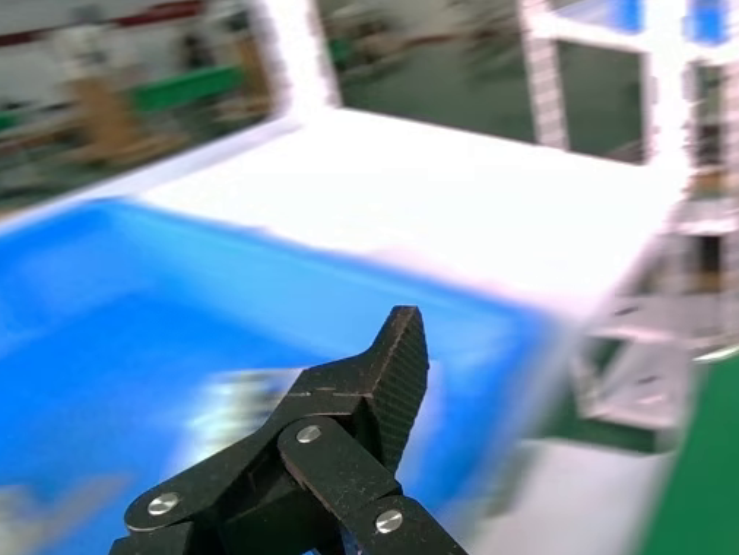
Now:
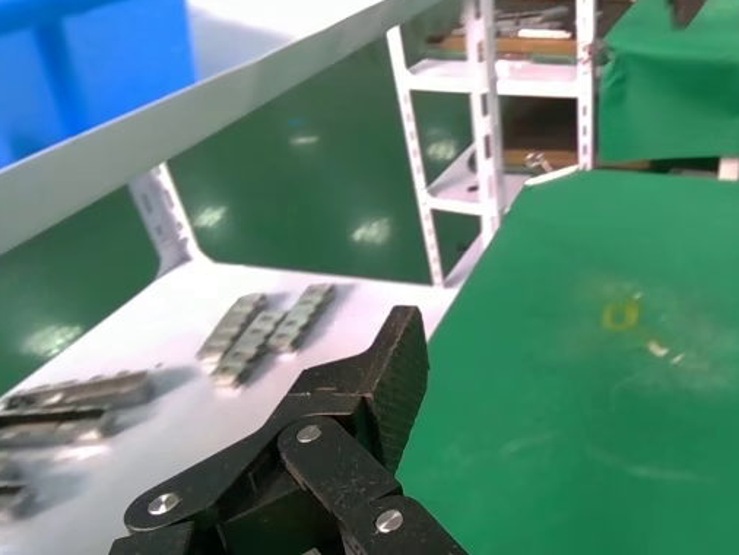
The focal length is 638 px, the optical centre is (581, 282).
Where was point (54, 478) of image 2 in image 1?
out of view
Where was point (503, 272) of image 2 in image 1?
[698, 467]
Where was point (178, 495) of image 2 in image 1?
on the gripper
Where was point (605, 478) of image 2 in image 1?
out of view
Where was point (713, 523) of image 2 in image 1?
out of view
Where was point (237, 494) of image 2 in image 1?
on the gripper
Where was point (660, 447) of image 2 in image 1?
out of view
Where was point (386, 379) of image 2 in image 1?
on the gripper
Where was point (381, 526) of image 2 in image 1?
on the gripper
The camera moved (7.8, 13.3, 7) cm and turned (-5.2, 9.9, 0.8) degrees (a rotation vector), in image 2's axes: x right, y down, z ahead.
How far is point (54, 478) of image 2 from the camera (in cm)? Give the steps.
Match in image 1: out of view, so can't triangulate
Depth ≈ 50.6 cm
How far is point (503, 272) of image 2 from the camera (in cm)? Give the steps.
Match in image 1: (698, 467)
Lens distortion: small
Without the rotation = (698, 467) rotated by (5.2, -9.9, -0.8) degrees = (587, 402)
Parallax in y = 402 − 272 = 130 px
Pixels from centre = 402 − 282 = 120 px
Depth = (focal length × move down − pixels from centre × move ahead) / parallax = (638 × 13.3 − 120 × 7) / 130 = (8485.4 − 840) / 130 = 7645.4 / 130 = 58.8 cm
